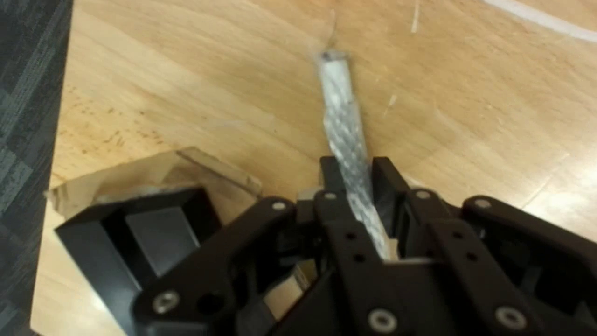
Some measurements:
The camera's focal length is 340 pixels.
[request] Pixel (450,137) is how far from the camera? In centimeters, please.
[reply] 16.0 cm.
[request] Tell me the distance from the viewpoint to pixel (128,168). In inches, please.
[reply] 5.7 in.
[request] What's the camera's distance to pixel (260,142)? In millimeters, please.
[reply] 181 mm.
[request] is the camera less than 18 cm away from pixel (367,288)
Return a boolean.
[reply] True
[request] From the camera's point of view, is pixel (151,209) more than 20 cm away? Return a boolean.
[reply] False
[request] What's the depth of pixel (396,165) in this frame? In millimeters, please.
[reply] 170 mm.
